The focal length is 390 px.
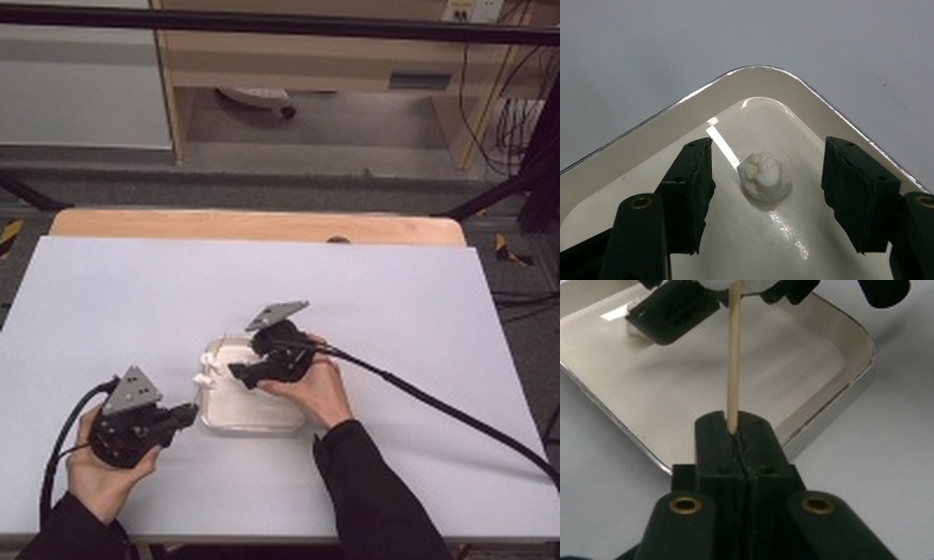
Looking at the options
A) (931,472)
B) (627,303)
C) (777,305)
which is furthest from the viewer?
(777,305)

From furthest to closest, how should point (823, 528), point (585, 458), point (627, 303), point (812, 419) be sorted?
point (627, 303)
point (812, 419)
point (585, 458)
point (823, 528)

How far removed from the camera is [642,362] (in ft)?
0.67

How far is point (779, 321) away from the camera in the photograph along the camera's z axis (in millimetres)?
248

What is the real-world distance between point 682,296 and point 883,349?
0.467 ft

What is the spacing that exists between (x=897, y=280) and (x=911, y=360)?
6.4cm

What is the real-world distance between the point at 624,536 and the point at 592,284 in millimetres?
149

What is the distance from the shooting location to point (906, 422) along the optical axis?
0.22 meters

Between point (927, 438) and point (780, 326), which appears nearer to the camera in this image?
point (927, 438)

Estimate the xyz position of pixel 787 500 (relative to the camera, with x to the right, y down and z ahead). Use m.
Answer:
(0.007, 0.015, 0.073)

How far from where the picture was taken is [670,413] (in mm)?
188

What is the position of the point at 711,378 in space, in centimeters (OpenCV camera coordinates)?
(-2.0, -2.2, 20.8)

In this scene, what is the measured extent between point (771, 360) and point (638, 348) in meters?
0.08

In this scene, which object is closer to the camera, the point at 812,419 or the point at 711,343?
the point at 812,419

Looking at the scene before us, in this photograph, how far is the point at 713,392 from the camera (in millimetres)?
202

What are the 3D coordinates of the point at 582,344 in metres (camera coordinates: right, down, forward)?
(-0.090, -0.042, 0.201)

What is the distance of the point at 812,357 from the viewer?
236mm

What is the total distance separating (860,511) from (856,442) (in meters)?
0.04

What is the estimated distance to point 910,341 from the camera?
0.27 metres

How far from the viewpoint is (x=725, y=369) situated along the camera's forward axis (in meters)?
0.21

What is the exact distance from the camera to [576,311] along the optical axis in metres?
0.21

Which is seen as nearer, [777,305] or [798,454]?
[798,454]
